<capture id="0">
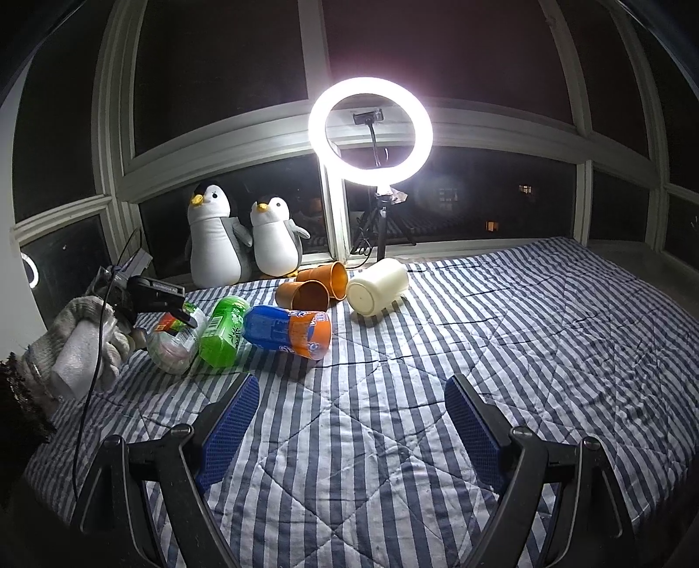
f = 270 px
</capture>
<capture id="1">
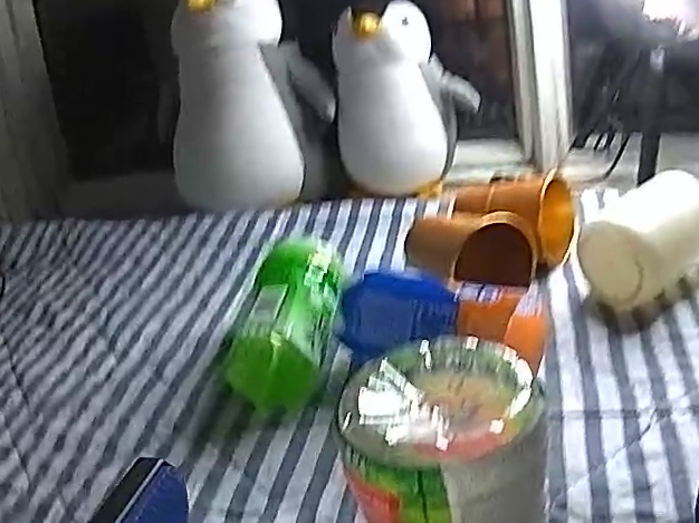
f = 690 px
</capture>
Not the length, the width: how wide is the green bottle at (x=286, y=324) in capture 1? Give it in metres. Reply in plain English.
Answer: The true width of the green bottle at (x=286, y=324) in capture 1 is 0.065 m.
